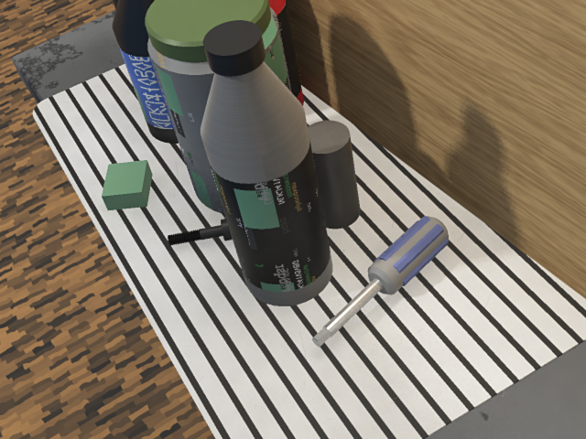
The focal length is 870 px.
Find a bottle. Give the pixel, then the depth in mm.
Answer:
(264, 170), 465 mm

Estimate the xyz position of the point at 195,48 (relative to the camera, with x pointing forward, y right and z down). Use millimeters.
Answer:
(505, -57, -100)

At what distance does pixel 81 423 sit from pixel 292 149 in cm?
99.9

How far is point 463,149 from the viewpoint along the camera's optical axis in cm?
54.7

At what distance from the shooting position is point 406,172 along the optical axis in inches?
24.29

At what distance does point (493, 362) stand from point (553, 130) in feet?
0.453

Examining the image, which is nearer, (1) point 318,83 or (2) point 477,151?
(2) point 477,151

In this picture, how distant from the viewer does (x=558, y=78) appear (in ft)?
1.427

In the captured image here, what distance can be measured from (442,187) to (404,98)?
6.9cm

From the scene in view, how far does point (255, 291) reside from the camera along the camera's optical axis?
0.552m

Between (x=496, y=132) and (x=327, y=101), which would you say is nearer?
(x=496, y=132)

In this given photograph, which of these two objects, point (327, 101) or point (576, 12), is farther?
point (327, 101)

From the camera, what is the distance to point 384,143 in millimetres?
634

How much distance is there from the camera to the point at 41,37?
2.113 metres

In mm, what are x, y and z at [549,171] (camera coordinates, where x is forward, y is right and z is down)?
(483, 143, -27)

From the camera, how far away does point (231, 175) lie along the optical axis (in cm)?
47.1

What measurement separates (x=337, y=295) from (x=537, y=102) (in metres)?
0.176

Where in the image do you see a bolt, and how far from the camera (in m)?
(201, 234), 0.591 m

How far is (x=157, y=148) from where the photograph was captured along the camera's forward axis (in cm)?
67.6
